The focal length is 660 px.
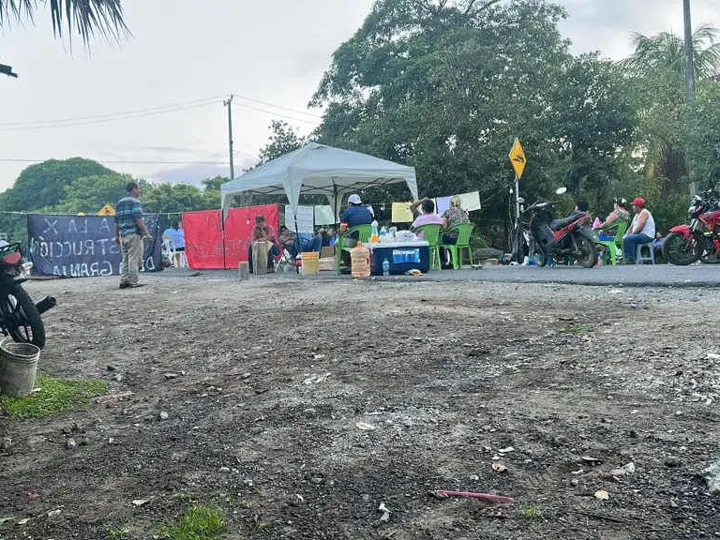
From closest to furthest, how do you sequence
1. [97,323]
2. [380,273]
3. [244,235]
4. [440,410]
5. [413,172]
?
[440,410], [97,323], [380,273], [413,172], [244,235]

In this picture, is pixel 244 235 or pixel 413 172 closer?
pixel 413 172

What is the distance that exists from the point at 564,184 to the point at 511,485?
1648cm

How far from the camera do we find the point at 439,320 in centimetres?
511

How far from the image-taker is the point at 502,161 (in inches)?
714

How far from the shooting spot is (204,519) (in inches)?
88.6

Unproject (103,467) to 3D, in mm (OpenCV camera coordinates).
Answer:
(-1122, 863, 2878)

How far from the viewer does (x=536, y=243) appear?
11.4 m

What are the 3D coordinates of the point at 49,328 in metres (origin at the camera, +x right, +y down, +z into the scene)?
(-3.32, 0.63, 7.02)

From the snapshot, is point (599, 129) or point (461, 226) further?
point (599, 129)

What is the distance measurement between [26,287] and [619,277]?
11370mm

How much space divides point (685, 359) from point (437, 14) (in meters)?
25.4

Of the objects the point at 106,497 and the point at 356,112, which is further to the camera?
the point at 356,112

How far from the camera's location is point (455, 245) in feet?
38.0

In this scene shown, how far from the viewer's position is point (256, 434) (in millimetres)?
3041

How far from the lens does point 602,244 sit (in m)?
12.2

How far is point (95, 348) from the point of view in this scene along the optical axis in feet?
19.0

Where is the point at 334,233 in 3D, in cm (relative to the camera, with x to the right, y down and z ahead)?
(-62, -87, 1584)

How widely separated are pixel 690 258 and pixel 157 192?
132 ft

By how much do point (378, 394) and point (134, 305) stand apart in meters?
5.86

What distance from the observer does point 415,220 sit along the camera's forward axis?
11536 mm

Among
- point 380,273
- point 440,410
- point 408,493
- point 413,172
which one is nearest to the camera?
point 408,493

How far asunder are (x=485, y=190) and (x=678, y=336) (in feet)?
49.1
